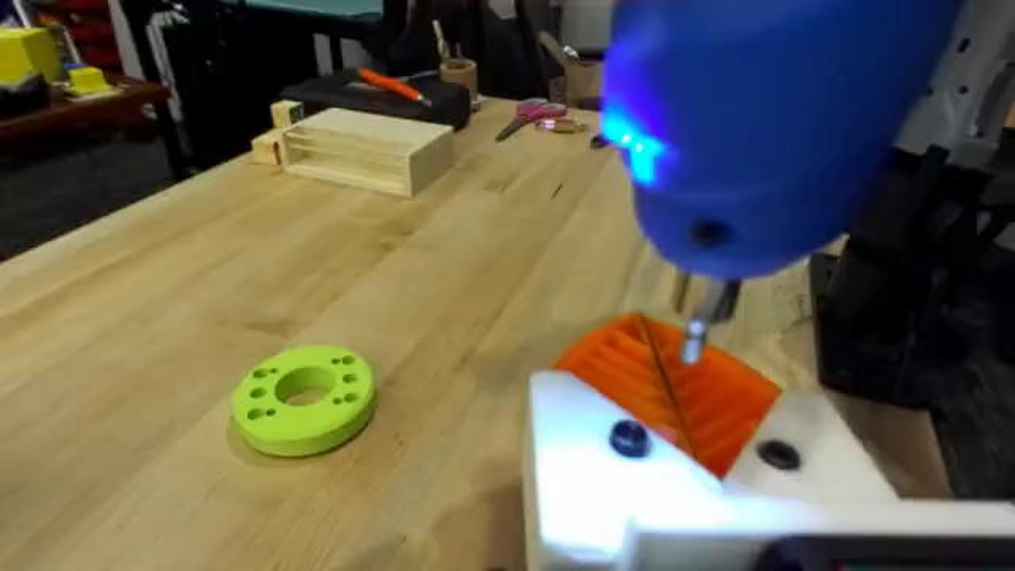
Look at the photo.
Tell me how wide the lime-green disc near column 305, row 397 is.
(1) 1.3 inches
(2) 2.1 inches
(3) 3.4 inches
(3)
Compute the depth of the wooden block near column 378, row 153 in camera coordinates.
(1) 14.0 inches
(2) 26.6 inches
(2)
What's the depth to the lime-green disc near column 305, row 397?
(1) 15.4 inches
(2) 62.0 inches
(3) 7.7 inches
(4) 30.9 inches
(1)
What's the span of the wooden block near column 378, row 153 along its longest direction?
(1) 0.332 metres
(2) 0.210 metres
(2)
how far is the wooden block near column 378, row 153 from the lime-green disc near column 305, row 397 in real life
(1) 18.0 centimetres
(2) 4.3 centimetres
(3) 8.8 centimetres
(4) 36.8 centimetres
(4)
